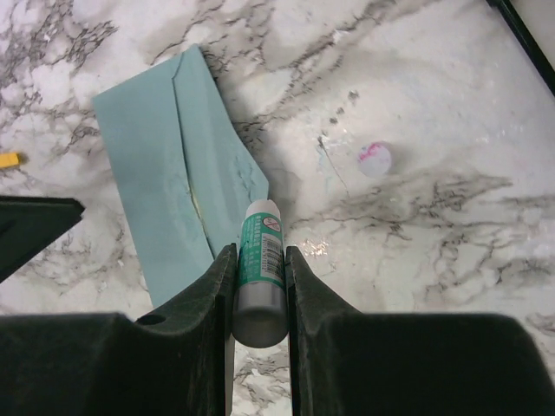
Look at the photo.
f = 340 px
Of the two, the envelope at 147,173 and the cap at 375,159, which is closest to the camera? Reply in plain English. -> The cap is the nearer one.
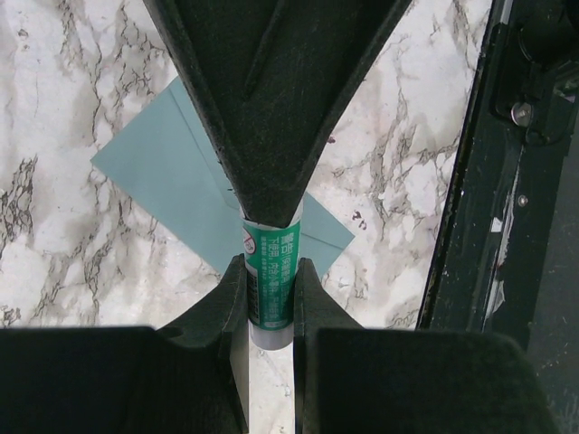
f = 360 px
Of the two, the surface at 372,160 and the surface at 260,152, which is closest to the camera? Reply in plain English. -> The surface at 260,152 is the nearer one.
